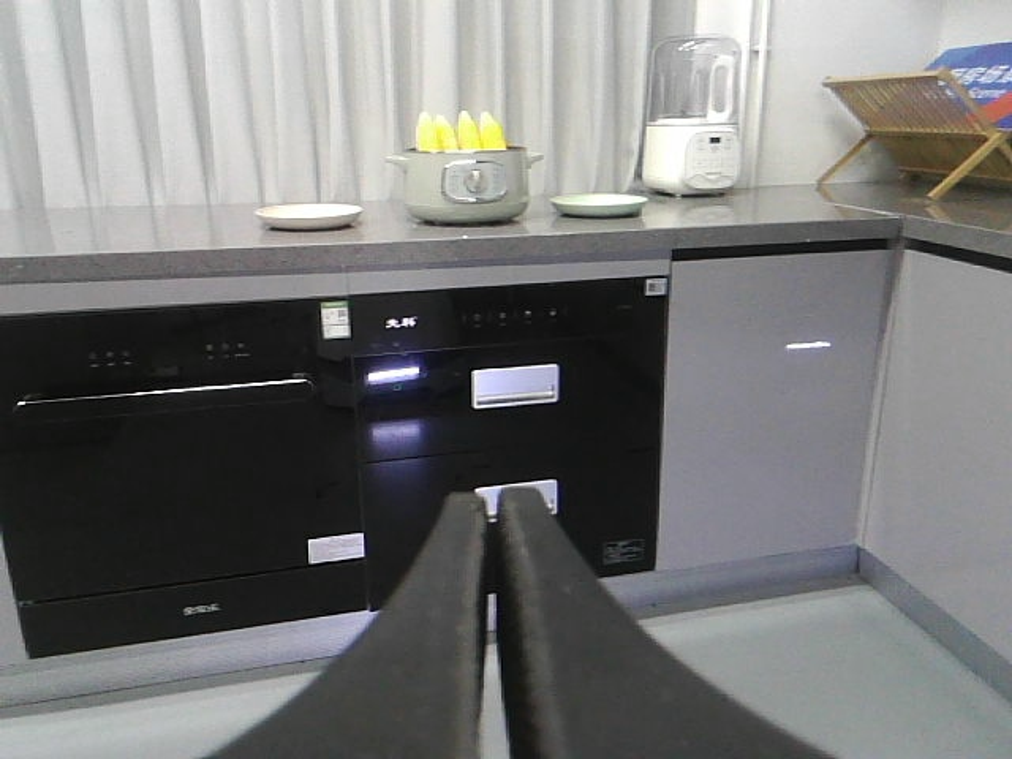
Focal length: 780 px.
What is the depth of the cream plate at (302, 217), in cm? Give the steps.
Physical size ~ 16.9 cm
Opposite edges: (260, 217), (356, 217)
Size in pixels = 356 - 260 = 96 px
Distance = focal length * physical size / size in pixels = 780 * 16.9 / 96 = 137.3 cm
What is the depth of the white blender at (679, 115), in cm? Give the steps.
Physical size ~ 21.3 cm
Opposite edges: (647, 115), (736, 115)
Size in pixels = 736 - 647 = 89 px
Distance = focal length * physical size / size in pixels = 780 * 21.3 / 89 = 186.7 cm
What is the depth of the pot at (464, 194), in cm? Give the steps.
Physical size ~ 12.8 cm
Opposite edges: (464, 151), (465, 224)
Size in pixels = sqrt((465 - 464)**2 + (224 - 151)**2) = 73 px
Distance = focal length * physical size / size in pixels = 780 * 12.8 / 73 = 136.8 cm
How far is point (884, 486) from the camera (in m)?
1.617
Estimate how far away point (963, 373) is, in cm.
139.1
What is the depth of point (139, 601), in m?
1.387
